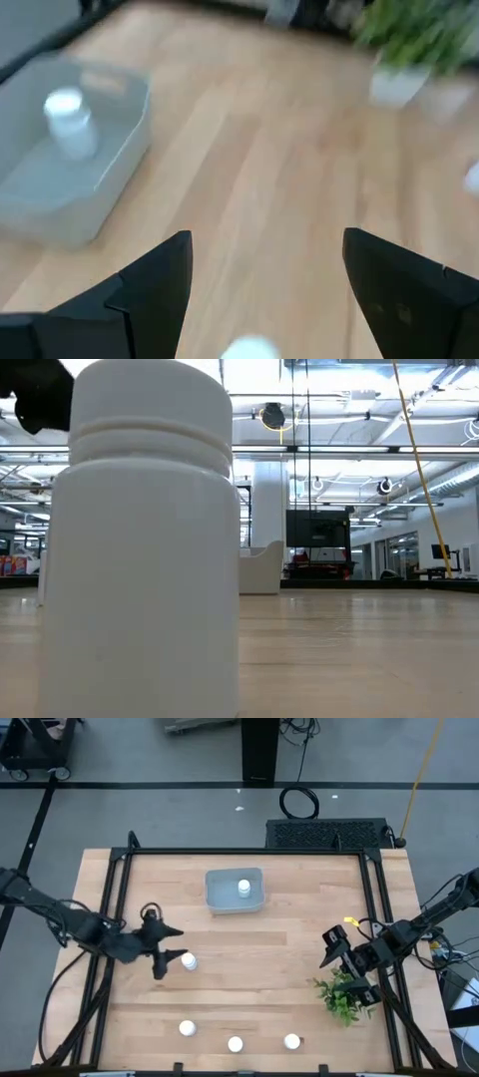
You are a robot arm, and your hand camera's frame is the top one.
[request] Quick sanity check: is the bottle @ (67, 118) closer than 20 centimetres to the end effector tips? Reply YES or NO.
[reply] NO
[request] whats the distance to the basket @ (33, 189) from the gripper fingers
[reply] The fingertips are 12.7 inches from the basket @ (33, 189).
